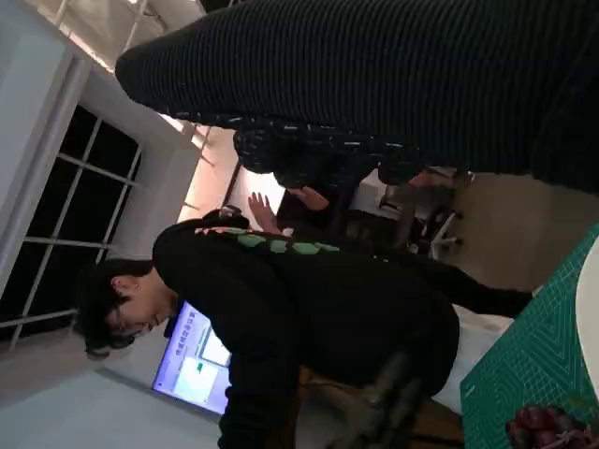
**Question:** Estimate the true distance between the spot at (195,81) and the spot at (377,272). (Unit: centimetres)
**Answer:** 66.0 cm

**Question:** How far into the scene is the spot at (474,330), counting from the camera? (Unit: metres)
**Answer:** 0.698 m

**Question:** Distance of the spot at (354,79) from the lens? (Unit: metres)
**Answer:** 0.069 m

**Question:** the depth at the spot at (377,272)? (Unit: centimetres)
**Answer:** 70.8 cm

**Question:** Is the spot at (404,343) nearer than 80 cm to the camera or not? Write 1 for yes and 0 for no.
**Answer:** 1

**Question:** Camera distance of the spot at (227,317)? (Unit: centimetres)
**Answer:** 61.7 cm

